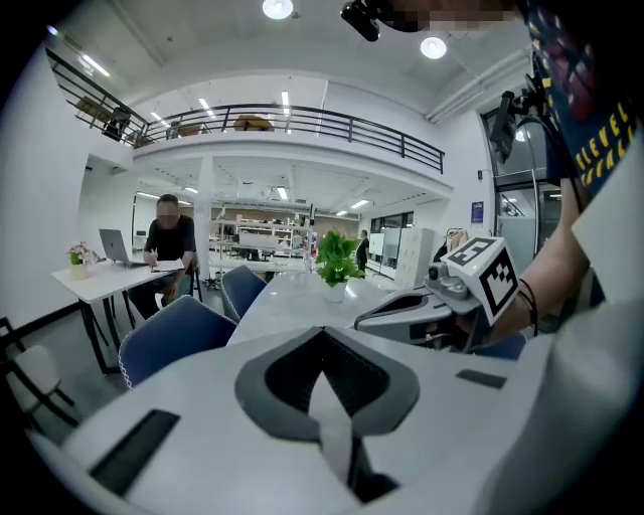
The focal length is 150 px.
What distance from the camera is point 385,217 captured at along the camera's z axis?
576.3 centimetres

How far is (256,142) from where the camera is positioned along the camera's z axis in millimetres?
2260

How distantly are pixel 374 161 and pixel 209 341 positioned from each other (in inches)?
132.12

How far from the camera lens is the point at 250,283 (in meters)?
0.776

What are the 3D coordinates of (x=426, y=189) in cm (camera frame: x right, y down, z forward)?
(237.9, -147.2, 288.4)

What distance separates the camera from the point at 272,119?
243.3cm

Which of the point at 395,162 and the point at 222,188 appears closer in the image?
the point at 395,162

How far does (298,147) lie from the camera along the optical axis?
7.809 ft

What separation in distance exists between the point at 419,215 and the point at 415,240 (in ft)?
3.362

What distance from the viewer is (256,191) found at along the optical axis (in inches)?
96.81

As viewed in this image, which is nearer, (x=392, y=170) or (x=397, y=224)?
(x=392, y=170)

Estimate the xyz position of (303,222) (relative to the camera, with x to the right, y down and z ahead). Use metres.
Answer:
(-0.338, -0.608, 2.855)

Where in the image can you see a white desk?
[110, 274]

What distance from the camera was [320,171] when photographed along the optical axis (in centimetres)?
338.4

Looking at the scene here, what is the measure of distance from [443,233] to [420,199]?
4.333 ft

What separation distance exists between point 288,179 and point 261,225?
6.998ft

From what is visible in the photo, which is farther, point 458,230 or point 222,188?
point 222,188

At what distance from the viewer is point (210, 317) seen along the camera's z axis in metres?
0.420
